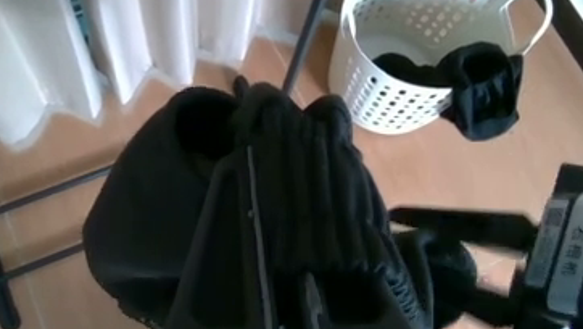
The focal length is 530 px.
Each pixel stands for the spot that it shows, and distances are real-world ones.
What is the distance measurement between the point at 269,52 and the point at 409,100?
46.1cm

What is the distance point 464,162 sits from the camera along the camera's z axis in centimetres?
150.0

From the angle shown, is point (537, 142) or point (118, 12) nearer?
point (118, 12)

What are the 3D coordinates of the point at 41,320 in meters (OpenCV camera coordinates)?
(-0.587, 0.364, 1.156)

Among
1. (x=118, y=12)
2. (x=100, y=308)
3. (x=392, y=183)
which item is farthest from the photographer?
(x=392, y=183)

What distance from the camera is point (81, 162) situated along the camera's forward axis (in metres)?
1.303

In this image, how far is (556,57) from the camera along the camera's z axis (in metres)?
1.682

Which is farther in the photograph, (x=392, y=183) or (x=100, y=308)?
(x=392, y=183)

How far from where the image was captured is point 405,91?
1.179m

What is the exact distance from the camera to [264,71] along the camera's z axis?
4.863ft

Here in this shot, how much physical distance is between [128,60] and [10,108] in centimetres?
29.5

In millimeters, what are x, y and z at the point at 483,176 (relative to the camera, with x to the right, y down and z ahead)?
(514, 34, 1494)

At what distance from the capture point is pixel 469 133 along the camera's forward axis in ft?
4.075

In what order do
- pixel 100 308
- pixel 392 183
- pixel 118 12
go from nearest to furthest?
pixel 118 12, pixel 100 308, pixel 392 183

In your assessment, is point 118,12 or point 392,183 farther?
point 392,183

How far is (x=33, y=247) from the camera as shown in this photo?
3.953ft

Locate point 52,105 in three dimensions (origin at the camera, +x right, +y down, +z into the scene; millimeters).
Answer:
(-616, -153, 1298)

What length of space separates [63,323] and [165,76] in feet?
2.216

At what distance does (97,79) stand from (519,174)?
114.1cm

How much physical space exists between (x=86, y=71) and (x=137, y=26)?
16.0 centimetres

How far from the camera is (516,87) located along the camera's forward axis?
1219 mm

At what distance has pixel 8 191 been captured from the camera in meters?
1.241

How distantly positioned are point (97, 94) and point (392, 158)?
786mm
